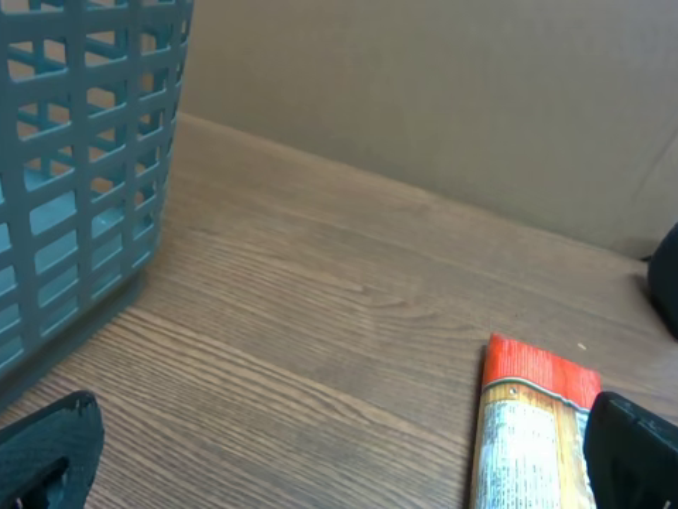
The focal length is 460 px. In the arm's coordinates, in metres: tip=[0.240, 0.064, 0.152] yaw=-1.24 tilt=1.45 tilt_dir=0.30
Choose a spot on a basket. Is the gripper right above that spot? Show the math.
Basket: at (31, 85)
Spot straight below the gripper: below the picture
Error right in the picture ≈ -0.121 m
Error up in the picture ≈ 0.118 m
Picture right, in the arm's axes = (cos(yaw), sin(yaw)) = (cos(-1.24), sin(-1.24)) = (0.325, -0.946)
Picture up, in the arm's axes = (-sin(yaw), cos(yaw)) = (0.946, 0.325)
Move = error right × picture right + error up × picture up = -0.121 × (0.325, -0.946) + 0.118 × (0.946, 0.325) = (0.072, 0.153) m
Goal = tip + move = (0.240, 0.064) + (0.072, 0.153) = (0.312, 0.217) m
Distance to move = √(0.072² + 0.153²) = 0.169 m
Lined up (within 0.02 m)? 0.169 ≥ 0.02, so no
